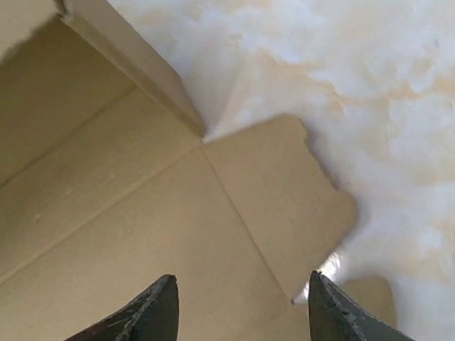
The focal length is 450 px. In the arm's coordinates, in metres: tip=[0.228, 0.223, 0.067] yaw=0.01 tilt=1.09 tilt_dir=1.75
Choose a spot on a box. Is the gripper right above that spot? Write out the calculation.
Box: pixel (56, 179)
Spot straight below the gripper: (283, 290)
Gap right in the image ≈ -0.127 m
Gap up in the image ≈ 0.061 m
Image right, in the arm's axes = (cos(yaw), sin(yaw)) = (cos(0.01), sin(0.01)) = (1.000, 0.010)
Image up, in the arm's axes = (-sin(yaw), cos(yaw)) = (-0.010, 1.000)
Move = gap right · image right + gap up · image up = -0.127 · (1.000, 0.010) + 0.061 · (-0.010, 1.000) = (-0.128, 0.060) m
Goal = tip + move = (0.228, 0.223) + (-0.128, 0.060) = (0.100, 0.283) m
Length of the move = √((-0.128)² + 0.060²) = 0.141 m
Lined up (within 0.02 m)? 0.141 ≥ 0.02, so no
